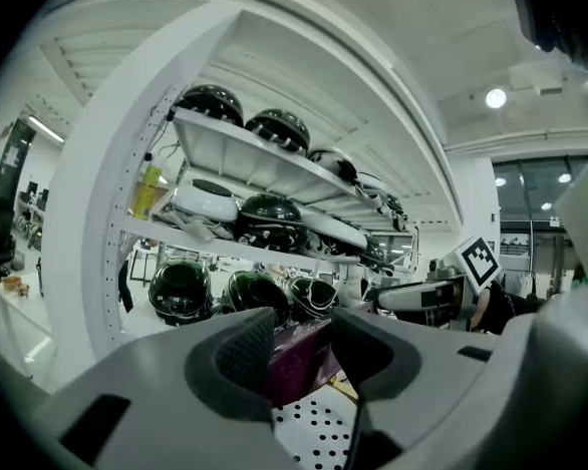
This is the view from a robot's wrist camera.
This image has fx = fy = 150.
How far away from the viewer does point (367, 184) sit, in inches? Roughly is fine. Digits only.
32
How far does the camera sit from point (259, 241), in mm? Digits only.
570
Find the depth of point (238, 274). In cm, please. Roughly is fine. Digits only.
85
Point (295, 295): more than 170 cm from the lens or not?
Nope
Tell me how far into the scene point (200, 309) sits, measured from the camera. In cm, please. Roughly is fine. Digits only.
61
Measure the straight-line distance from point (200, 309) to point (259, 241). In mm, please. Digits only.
448
